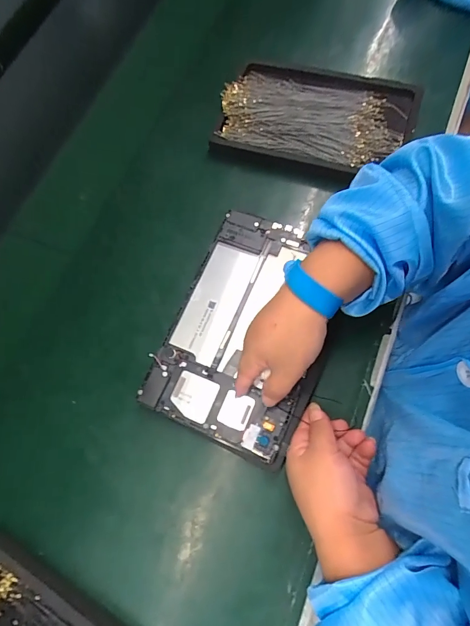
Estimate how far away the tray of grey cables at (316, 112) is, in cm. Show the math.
Opposite edges: (220, 98), (414, 130)
Physical size: about 25.4 cm
Size in the image = sqrt((414 - 220)^2 + (130 - 98)^2) = 197 px
Focal length: about 370 px
Depth = focal length * physical size / size in the image = 370 * 25.4 / 197 = 47.7 cm
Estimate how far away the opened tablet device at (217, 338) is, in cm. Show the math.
Opposite edges: (301, 231), (197, 430)
Physical size: about 23.7 cm
Size in the image = sqrt((301 - 197)^2 + (430 - 231)^2) = 225 px
Depth = focal length * physical size / size in the image = 370 * 23.7 / 225 = 39.0 cm
